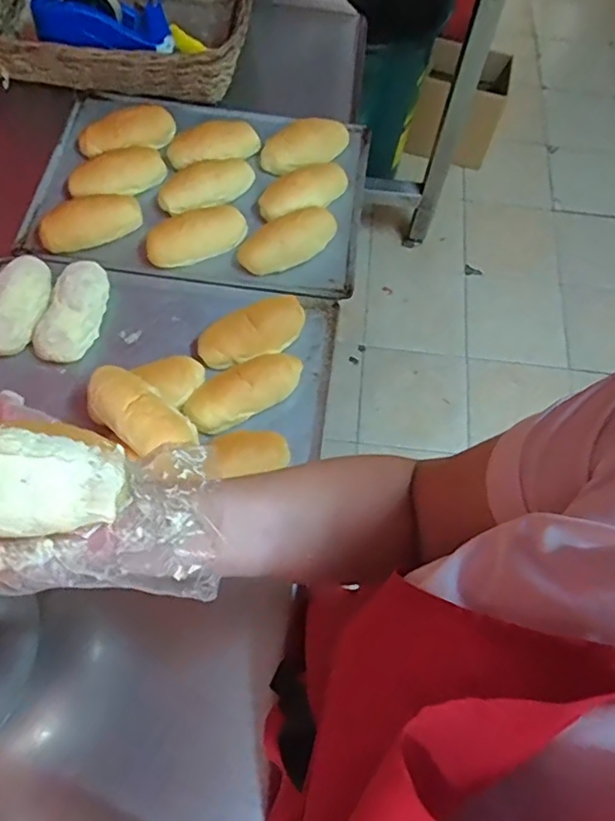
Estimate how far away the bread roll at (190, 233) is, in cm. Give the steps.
Edges: (145, 252), (245, 219)
True size ~ 14.0 cm
Size in the image = sqrt((245 - 145)**2 + (252 - 219)**2) = 105 px
Focal length ~ 590 px
Depth = focal length * true size / size in the image = 590 * 14.0 / 105 = 78.7 cm
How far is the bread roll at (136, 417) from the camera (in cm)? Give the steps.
Edges: (99, 367), (194, 444)
True size ~ 13.2 cm
Size in the image = sqrt((194 - 99)**2 + (444 - 367)**2) = 122 px
Depth = focal length * true size / size in the image = 590 * 13.2 / 122 = 63.8 cm
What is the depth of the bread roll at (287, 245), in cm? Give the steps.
Edges: (238, 263), (336, 221)
True size ~ 14.1 cm
Size in the image = sqrt((336 - 238)**2 + (263 - 221)**2) = 107 px
Depth = focal length * true size / size in the image = 590 * 14.1 / 107 = 77.7 cm
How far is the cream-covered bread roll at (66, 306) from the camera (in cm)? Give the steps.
Edges: (95, 262), (50, 362)
True size ~ 13.6 cm
Size in the image = sqrt((95 - 50)**2 + (362 - 262)**2) = 110 px
Depth = focal length * true size / size in the image = 590 * 13.6 / 110 = 72.9 cm
